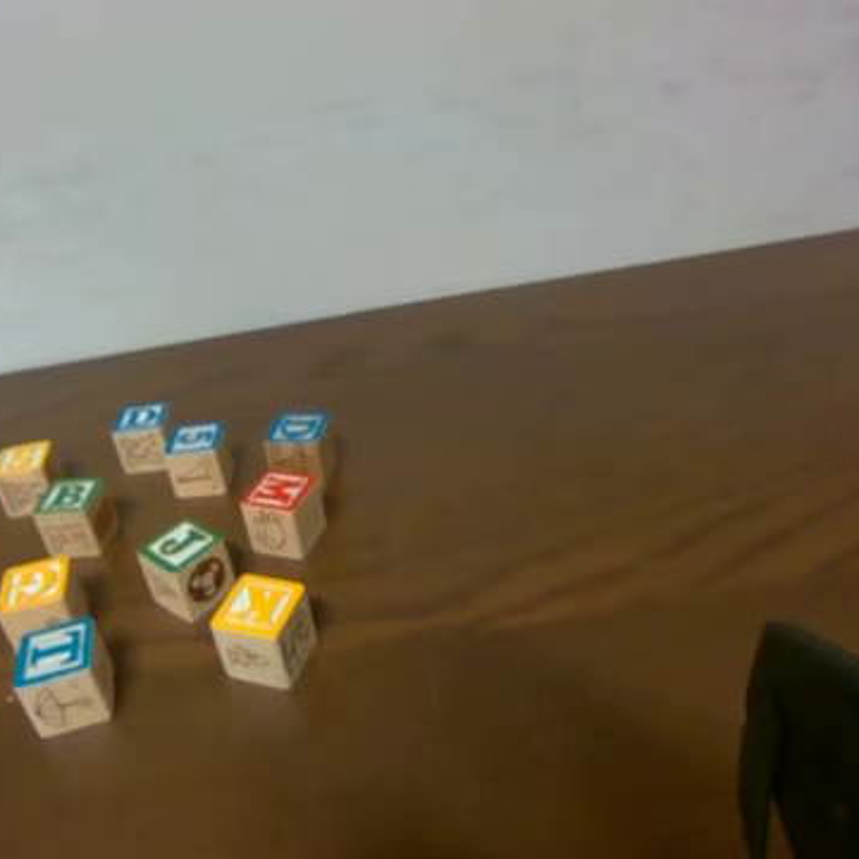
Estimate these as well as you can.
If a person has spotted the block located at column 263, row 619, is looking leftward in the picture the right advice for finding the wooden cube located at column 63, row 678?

Yes.

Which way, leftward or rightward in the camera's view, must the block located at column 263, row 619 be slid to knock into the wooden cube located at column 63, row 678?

Leftward.

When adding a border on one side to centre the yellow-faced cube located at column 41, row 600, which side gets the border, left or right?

Left.

